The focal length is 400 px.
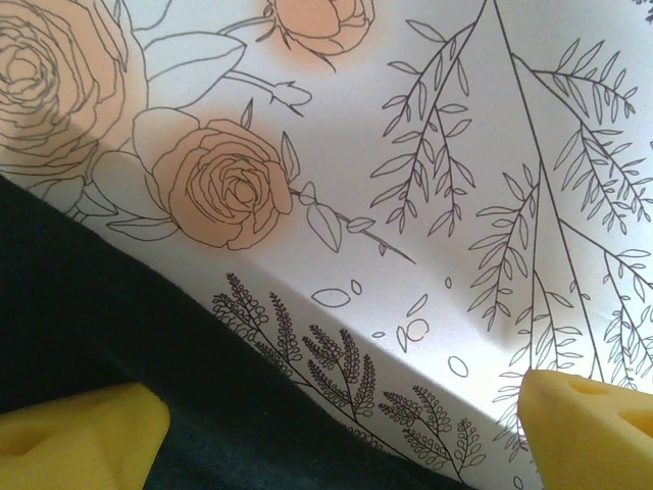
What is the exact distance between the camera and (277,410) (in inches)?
3.80

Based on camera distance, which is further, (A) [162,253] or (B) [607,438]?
(A) [162,253]

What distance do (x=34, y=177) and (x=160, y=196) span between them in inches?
0.94

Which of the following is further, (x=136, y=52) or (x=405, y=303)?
(x=405, y=303)

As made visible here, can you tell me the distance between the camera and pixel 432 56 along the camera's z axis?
8.2cm

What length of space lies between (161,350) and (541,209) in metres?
0.094

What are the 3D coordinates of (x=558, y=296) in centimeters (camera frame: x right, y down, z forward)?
(5.9, 1.3, 10.2)

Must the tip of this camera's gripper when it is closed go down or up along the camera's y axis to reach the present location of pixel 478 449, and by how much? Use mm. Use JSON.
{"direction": "down", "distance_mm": 23}

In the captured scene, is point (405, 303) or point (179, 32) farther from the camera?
point (405, 303)

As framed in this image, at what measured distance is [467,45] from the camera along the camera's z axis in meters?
0.082

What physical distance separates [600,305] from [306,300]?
3.07 inches

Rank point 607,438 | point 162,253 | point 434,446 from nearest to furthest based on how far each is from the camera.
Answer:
1. point 607,438
2. point 162,253
3. point 434,446

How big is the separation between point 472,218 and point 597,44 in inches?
1.80

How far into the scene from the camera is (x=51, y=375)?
0.085m

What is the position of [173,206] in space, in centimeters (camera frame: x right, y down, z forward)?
(-3.3, -0.8, 8.3)

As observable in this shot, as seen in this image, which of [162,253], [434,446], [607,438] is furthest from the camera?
[434,446]

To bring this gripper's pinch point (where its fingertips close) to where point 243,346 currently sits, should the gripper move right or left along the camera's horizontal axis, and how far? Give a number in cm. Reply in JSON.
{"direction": "left", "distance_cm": 2.2}

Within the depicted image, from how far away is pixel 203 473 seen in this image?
0.313 ft

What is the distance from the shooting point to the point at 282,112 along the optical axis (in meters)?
0.081

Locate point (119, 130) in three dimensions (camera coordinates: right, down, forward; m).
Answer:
(-0.041, -0.023, 0.077)

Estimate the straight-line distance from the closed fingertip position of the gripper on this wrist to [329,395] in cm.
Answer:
0.8

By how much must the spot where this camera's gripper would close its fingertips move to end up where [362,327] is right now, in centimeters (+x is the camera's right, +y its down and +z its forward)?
(0.6, -1.5, 0.3)

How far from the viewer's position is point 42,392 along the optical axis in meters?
0.085

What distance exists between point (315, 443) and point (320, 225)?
5.6 cm

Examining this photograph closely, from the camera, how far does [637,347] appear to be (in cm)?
11.0

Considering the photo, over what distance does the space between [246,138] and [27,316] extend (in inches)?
2.29

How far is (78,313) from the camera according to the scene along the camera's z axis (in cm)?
8.3
